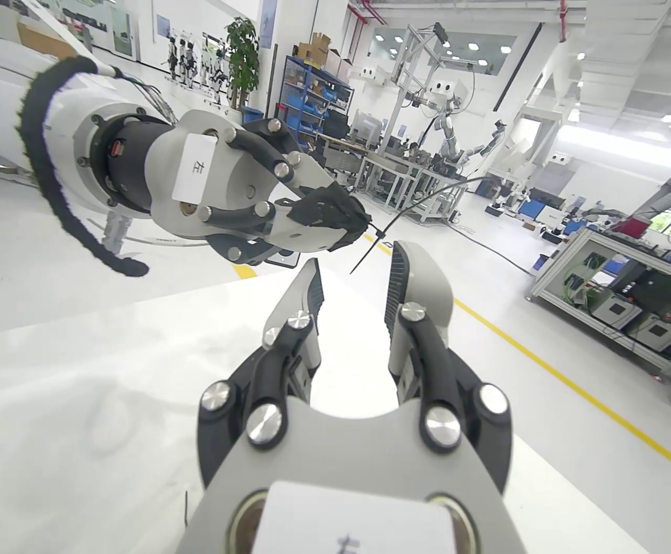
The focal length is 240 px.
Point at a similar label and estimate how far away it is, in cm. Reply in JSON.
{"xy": [345, 524], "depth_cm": 4.1}
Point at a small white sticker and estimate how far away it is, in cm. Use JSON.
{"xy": [192, 167], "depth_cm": 13.2}
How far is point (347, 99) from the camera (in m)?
4.71
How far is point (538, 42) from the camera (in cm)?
437.6
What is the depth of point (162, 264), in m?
1.36
